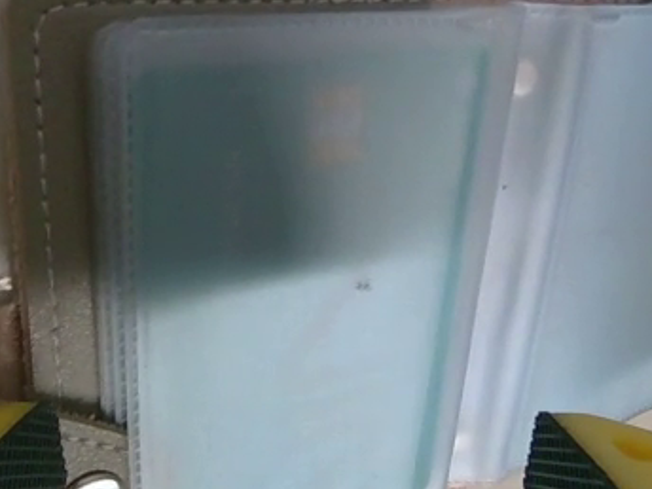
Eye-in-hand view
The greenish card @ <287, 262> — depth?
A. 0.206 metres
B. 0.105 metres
B. 0.105 metres

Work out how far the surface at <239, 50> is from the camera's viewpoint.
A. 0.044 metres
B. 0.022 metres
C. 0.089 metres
C. 0.089 metres

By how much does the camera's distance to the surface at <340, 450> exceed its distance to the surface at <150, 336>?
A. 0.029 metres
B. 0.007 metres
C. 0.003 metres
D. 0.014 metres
A. 0.029 metres

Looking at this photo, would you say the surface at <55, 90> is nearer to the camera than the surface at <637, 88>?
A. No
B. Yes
B. Yes

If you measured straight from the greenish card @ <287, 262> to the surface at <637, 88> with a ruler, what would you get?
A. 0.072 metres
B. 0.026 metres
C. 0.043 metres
A. 0.072 metres

